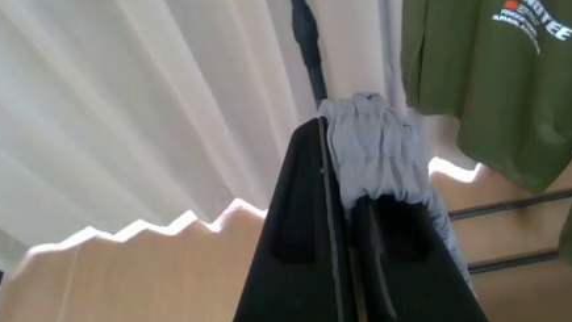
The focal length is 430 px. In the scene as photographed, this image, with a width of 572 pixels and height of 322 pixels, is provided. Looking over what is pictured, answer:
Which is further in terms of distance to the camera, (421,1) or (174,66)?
(174,66)

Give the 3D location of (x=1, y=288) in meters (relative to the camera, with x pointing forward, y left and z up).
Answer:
(1.455, 0.945, -0.424)

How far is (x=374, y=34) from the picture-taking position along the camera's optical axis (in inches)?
31.46

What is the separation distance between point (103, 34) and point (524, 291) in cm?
112.5

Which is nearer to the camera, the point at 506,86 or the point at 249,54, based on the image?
the point at 506,86

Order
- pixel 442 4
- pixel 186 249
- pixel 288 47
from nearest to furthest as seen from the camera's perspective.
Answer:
pixel 442 4 < pixel 288 47 < pixel 186 249

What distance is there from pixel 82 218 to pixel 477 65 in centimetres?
120.1

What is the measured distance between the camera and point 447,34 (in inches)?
27.02

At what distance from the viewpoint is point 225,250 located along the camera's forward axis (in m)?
1.33

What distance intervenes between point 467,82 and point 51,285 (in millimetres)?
1384

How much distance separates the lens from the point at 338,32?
0.82m

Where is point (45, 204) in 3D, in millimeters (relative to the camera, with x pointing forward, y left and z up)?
(1258, 696, -125)

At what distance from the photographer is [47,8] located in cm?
73.1

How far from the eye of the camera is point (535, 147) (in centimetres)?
68.9

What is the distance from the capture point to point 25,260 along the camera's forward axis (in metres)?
1.47

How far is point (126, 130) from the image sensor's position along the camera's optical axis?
1020mm

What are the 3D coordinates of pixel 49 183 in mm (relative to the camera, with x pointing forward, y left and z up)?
(1170, 637, -60)

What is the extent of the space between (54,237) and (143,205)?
35.8 cm

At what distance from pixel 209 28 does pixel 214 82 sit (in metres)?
0.13

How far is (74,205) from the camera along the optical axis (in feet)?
4.21

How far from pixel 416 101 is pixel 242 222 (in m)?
0.72

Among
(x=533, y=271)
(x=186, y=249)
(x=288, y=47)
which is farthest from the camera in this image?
(x=186, y=249)

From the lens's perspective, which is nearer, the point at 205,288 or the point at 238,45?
the point at 238,45
